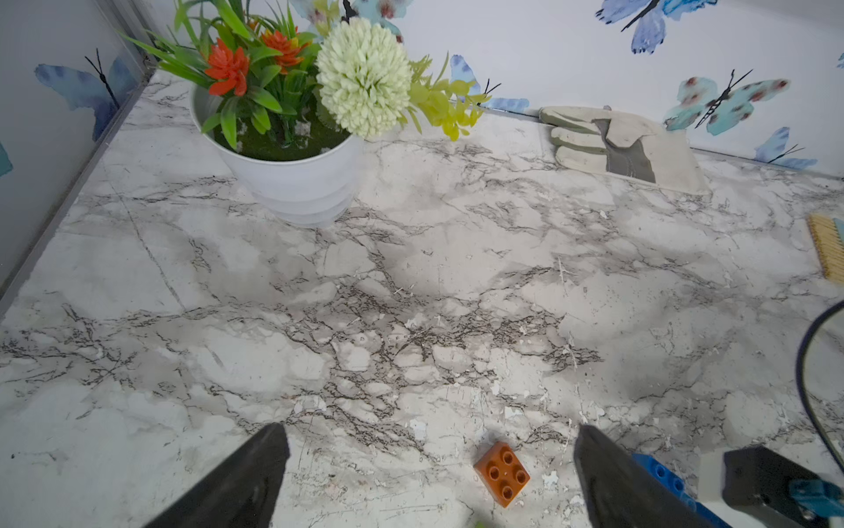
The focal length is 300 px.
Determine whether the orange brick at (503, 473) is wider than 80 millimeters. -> No
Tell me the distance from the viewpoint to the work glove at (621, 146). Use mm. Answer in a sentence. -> The work glove at (621, 146) appears at a camera distance of 436 millimeters.
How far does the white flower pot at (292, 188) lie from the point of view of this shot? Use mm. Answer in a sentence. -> Judging by eye, the white flower pot at (292, 188) is 233 millimeters from the camera.
